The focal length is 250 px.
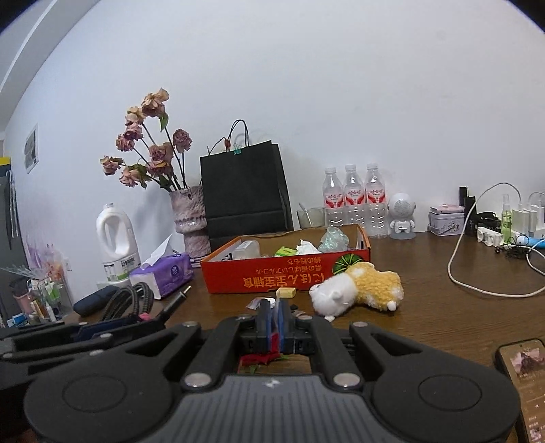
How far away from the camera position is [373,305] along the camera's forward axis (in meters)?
0.34

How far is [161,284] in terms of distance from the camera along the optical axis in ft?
1.70

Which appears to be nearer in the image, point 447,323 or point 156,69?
point 447,323

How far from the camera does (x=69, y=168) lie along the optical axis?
112.0cm

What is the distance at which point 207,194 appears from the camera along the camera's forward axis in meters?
0.76

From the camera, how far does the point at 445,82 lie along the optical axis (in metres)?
0.55

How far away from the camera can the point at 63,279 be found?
4.645ft

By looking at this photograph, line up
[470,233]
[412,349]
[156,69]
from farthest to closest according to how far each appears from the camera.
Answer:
[156,69]
[470,233]
[412,349]

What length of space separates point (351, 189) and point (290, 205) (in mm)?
210

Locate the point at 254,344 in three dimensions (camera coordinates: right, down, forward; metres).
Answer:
(-0.007, 0.038, 0.093)

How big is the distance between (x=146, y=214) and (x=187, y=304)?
0.70 meters

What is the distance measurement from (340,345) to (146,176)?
863mm

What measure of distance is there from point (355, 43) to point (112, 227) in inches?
36.99

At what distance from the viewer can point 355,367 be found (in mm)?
61

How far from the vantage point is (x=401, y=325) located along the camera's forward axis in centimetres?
29.8

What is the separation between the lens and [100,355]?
0.06m

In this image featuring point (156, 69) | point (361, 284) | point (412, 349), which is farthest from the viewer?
point (156, 69)

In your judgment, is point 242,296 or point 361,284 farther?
point 242,296

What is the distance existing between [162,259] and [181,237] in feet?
1.45

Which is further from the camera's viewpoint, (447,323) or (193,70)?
(193,70)

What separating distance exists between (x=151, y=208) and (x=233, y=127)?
514 mm

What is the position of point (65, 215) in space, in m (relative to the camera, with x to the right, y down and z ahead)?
(-1.362, -0.197, 1.231)

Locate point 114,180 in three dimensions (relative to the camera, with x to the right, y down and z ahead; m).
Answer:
(-0.768, -0.313, 1.021)
